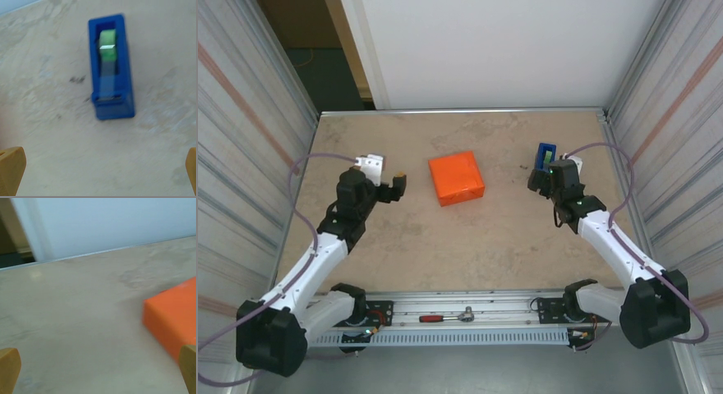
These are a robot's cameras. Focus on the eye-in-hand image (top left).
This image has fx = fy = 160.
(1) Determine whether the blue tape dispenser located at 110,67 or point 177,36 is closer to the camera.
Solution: the blue tape dispenser located at 110,67
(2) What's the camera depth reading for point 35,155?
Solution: 26.1 cm
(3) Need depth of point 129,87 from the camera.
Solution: 22.5 cm
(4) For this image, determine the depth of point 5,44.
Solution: 38.2 cm
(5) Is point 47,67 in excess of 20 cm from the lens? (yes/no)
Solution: yes
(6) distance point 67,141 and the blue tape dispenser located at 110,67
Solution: 13.4 cm
